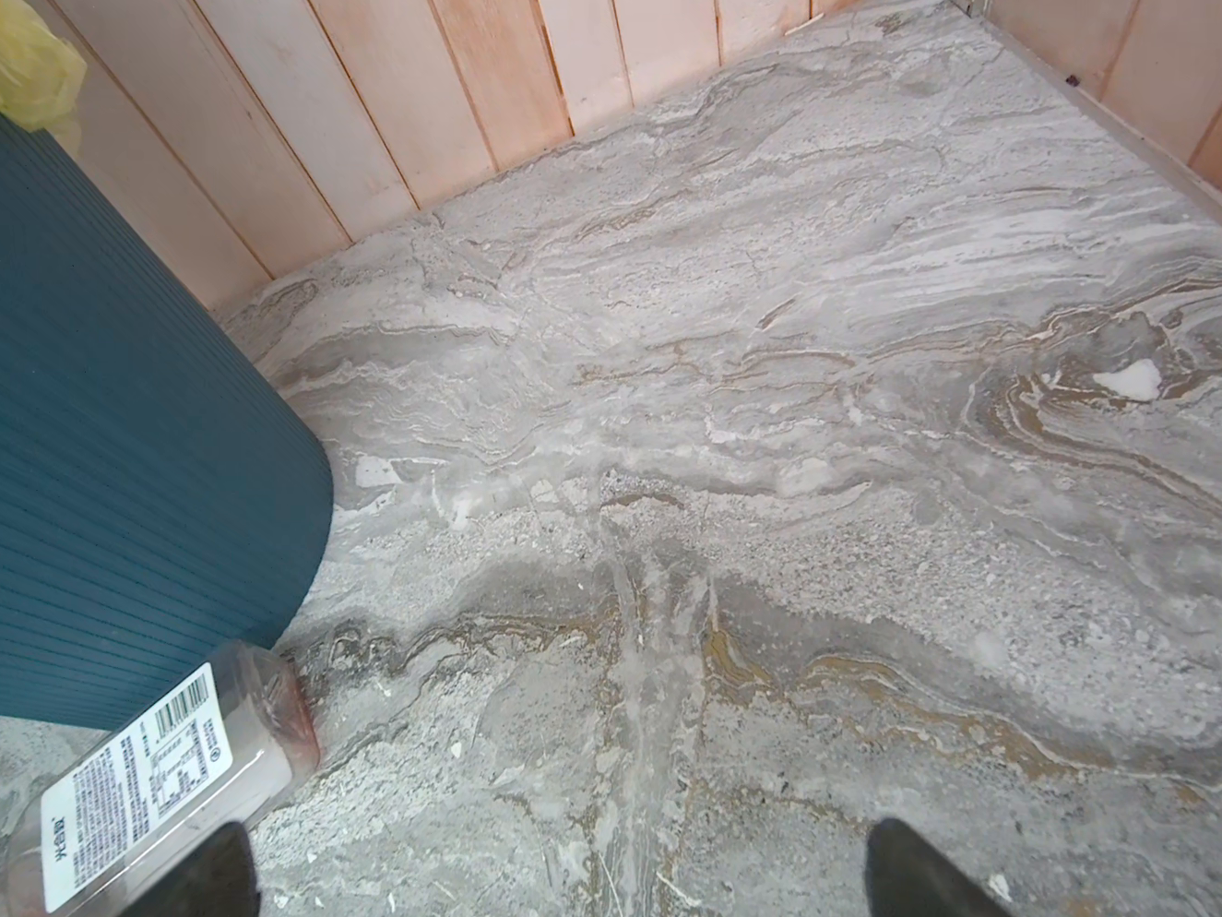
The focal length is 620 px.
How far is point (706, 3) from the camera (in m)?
0.437
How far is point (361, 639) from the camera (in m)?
0.312
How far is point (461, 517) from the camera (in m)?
0.327
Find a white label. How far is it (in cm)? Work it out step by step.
Position in the image: (160, 760)
Edges: (42, 857), (220, 714)
Apparent size = √((220 − 42)² + (857 − 714)²) = 228 px
Real size ≈ 9.3 cm
Distance from the camera = focal length × real size / apparent size = 620 × 9.3 / 228 = 25.3 cm
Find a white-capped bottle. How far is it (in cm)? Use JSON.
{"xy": [216, 753], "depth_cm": 25.8}
